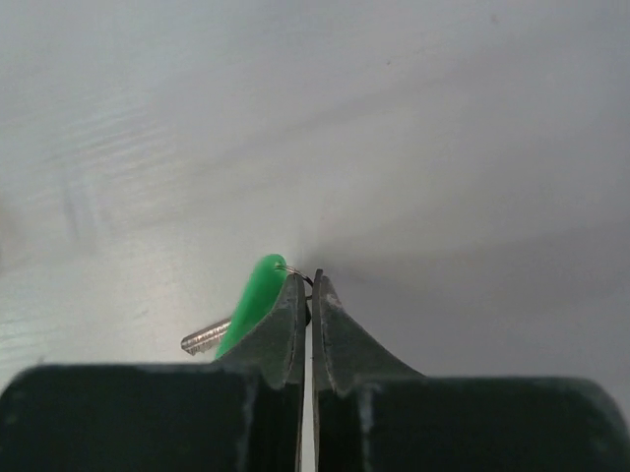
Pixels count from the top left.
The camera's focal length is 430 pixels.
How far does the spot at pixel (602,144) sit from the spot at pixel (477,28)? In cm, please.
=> About 6.1 cm.
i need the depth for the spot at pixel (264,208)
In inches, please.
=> About 6.4 in.
